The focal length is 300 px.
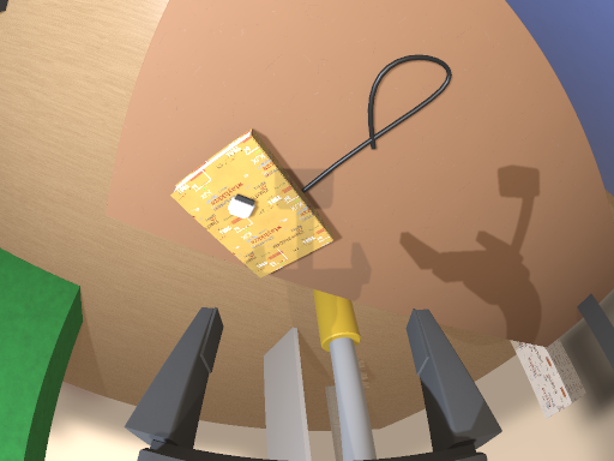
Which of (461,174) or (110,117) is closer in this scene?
(461,174)

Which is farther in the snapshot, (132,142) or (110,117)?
(110,117)

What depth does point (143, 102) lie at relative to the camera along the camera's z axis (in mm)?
284

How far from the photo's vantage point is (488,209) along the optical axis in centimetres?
44.1

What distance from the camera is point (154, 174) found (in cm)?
34.5

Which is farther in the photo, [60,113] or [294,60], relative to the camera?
[60,113]

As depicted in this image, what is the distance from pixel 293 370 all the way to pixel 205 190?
1.720 meters

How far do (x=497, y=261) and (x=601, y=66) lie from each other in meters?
0.610

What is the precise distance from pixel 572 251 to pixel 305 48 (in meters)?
0.812

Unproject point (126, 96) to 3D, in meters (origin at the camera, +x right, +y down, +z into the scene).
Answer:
(-0.704, -0.521, 0.929)

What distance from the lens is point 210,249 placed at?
435 millimetres

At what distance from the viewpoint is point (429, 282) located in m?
0.548

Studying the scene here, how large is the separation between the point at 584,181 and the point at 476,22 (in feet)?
1.444

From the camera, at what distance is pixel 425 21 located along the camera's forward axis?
25.5cm

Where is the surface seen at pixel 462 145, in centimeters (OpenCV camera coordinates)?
(21.5, -11.7, 36.2)

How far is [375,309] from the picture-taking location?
196.4cm

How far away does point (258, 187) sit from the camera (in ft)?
1.145
